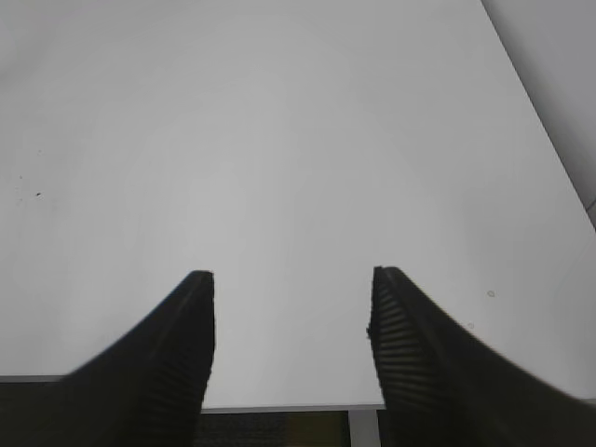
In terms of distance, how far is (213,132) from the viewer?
455 millimetres

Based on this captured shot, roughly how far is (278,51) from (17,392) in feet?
1.360

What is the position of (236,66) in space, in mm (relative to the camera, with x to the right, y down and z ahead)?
(-72, -157, 514)

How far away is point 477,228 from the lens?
41.4 cm

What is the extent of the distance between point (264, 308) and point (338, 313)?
0.192ft

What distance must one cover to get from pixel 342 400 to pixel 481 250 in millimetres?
181

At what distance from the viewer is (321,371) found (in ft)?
1.094

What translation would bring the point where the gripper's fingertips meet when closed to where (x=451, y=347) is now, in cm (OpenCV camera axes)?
(2.8, -0.1, -4.0)

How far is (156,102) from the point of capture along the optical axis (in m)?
0.472

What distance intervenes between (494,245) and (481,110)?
0.172 meters

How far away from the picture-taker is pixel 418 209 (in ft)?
1.383

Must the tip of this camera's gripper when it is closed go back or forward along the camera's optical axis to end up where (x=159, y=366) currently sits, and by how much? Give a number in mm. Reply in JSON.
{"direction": "back", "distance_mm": 45}

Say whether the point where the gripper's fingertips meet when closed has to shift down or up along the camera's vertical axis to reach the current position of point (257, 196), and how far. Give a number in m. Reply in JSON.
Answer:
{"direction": "up", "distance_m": 0.034}

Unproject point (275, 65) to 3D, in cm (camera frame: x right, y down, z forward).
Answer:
(-2.9, -16.0, 52.0)

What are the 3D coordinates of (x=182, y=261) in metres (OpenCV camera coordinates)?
(-0.097, 0.045, 0.373)

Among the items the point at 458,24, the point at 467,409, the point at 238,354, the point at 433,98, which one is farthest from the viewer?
the point at 458,24

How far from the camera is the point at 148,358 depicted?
7.8cm

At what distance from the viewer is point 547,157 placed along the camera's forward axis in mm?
471

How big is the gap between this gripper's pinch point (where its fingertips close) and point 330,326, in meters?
0.242

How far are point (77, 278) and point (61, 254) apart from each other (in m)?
0.027

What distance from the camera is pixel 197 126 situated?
459mm

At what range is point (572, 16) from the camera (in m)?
0.503

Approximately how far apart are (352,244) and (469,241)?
10.5cm

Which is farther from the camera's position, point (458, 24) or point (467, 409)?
point (458, 24)

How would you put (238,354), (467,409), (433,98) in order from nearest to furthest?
(467,409)
(238,354)
(433,98)

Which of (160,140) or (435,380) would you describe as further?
(160,140)
